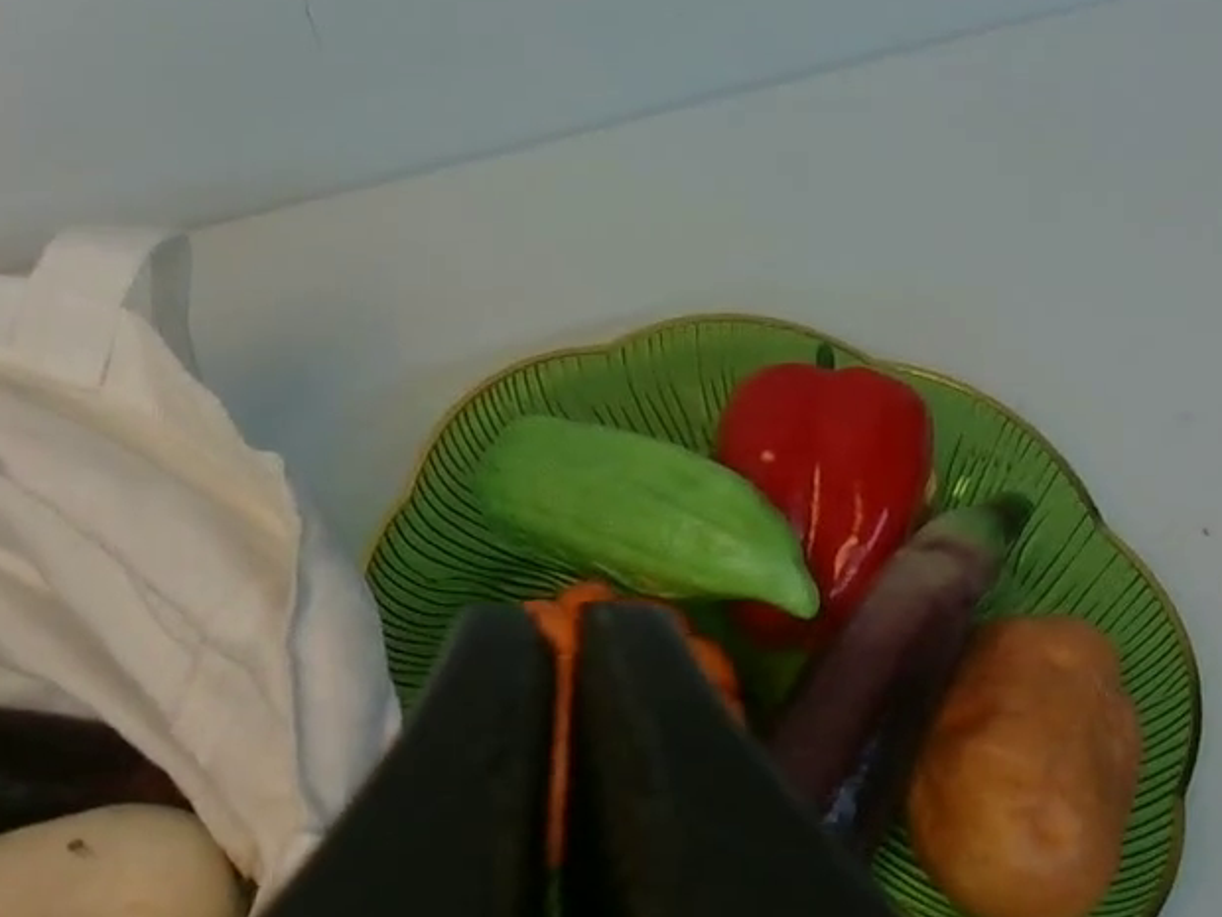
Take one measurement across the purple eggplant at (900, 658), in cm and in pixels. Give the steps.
True span ≈ 3.3 cm
Endpoints: (842, 633), (950, 680)
Span in the image = √((950 − 842)² + (680 − 633)²) = 118 px
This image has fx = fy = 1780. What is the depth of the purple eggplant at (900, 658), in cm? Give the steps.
Distance from the camera = focal length × true span ÷ span in the image = 1780 × 3.3 ÷ 118 = 49.8 cm
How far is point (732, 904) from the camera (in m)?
0.079
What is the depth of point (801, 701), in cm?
50.4
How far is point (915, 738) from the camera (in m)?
0.502
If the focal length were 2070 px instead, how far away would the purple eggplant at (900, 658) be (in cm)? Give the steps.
Distance from the camera = focal length × true span ÷ span in the image = 2070 × 3.3 ÷ 118 = 57.9 cm
